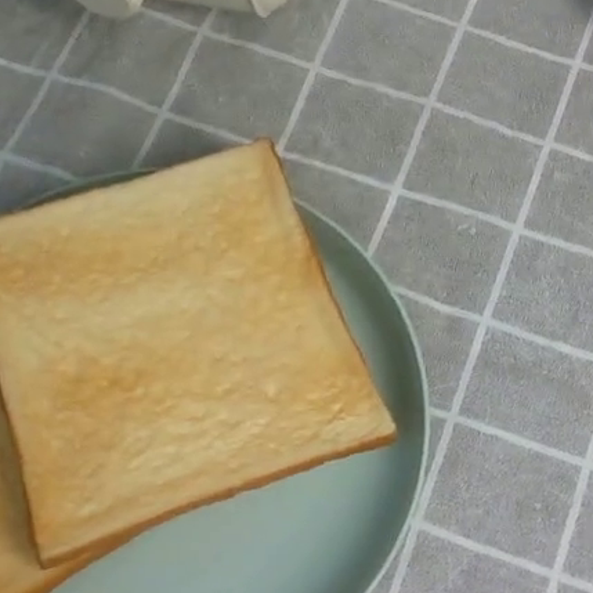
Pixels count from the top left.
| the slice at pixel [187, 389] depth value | 40 cm |
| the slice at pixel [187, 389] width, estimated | 11 cm |
